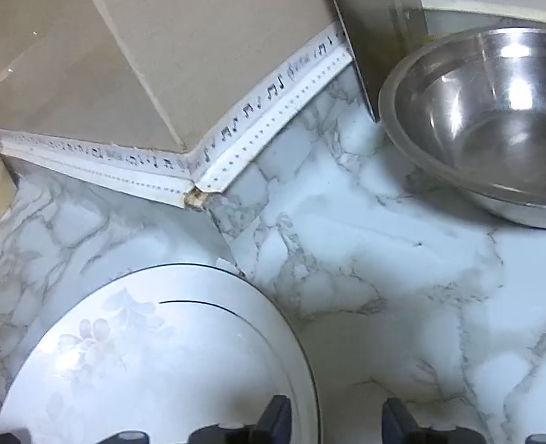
The estimated depth of the spot at x=113, y=365 from the camera is 216 millimetres.
The estimated depth of the spot at x=34, y=247 from the camera is 403 millimetres.
The estimated depth of the spot at x=22, y=274 from the camera is 381 millimetres.
The estimated depth of the spot at x=319, y=154 from the camera is 306 millimetres.
The estimated depth of the spot at x=18, y=239 from the camera is 431 millimetres.
The estimated depth of the spot at x=115, y=137 from the camera is 283 millimetres.
Straight-line distance, the spot at x=113, y=365 to the spot at x=319, y=154: 186 millimetres.
The scene depth at the spot at x=386, y=54 is 307 millimetres.
